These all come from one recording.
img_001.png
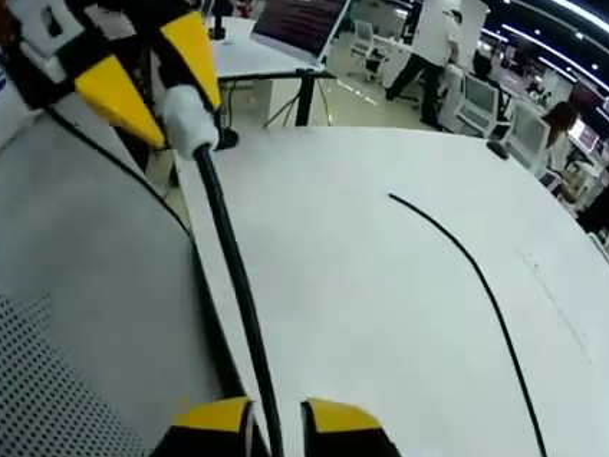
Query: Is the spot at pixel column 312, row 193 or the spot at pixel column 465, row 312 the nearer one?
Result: The spot at pixel column 465, row 312.
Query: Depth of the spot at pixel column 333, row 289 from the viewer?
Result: About 35.5 cm.
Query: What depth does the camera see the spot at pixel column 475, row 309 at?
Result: About 37.2 cm.
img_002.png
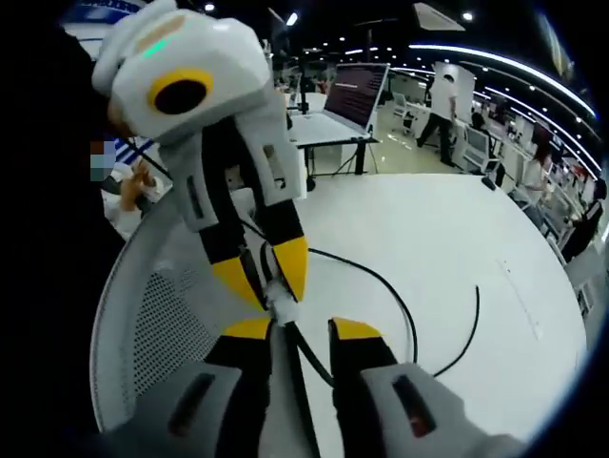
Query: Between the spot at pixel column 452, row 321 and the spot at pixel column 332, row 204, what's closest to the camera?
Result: The spot at pixel column 452, row 321.
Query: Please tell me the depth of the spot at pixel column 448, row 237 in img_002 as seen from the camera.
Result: About 43.4 cm.
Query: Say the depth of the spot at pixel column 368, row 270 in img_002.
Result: About 37.3 cm.
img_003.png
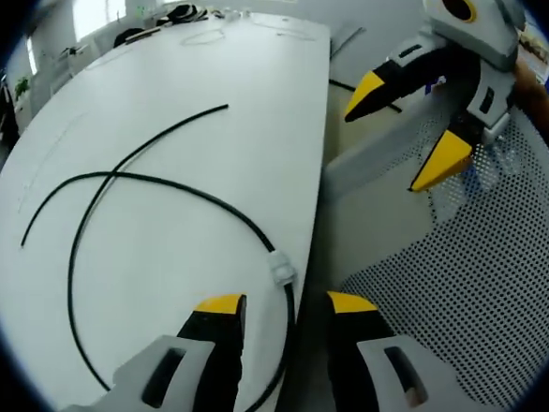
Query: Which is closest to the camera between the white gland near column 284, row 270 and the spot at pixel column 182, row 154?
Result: The white gland near column 284, row 270.
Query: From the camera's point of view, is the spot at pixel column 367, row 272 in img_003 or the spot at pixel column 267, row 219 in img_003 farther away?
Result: The spot at pixel column 267, row 219 in img_003.
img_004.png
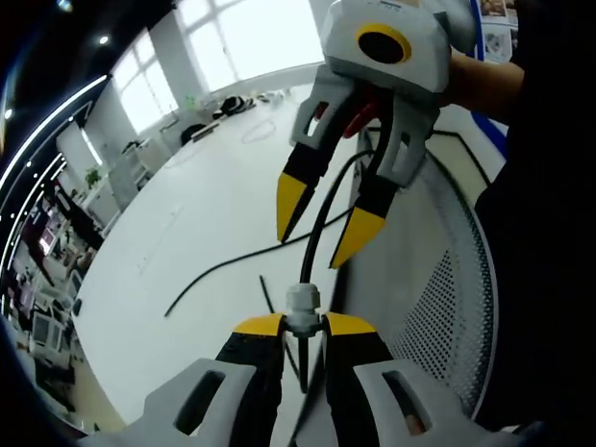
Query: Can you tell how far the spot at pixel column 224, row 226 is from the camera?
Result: About 51.9 cm.
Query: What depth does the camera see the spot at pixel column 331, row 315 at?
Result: About 10.5 cm.
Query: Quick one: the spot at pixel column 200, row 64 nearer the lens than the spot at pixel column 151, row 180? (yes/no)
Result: No.
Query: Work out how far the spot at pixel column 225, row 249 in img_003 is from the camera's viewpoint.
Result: About 18.3 cm.
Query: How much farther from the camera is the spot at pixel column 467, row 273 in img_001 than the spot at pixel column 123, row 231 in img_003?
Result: 25.4 cm.
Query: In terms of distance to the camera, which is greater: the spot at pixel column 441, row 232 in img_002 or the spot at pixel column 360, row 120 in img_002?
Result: The spot at pixel column 360, row 120 in img_002.
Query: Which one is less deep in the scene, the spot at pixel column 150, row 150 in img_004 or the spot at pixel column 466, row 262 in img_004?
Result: The spot at pixel column 466, row 262 in img_004.
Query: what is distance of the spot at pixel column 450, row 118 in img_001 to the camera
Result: About 305.0 cm.
